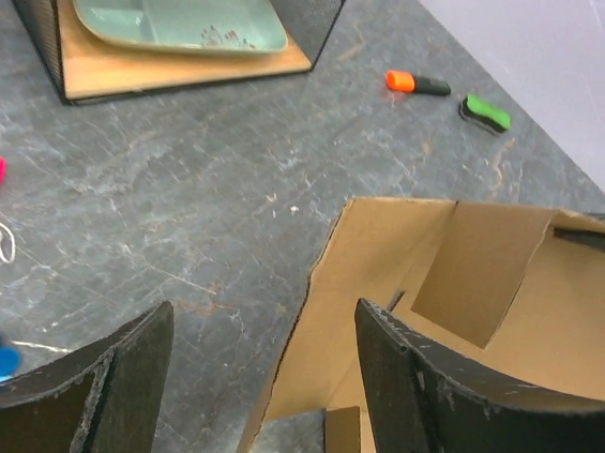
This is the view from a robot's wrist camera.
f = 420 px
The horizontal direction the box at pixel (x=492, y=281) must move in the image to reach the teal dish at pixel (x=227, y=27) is left.
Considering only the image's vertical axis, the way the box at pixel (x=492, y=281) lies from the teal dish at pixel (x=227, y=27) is down.
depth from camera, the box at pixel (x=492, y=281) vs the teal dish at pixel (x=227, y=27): closer
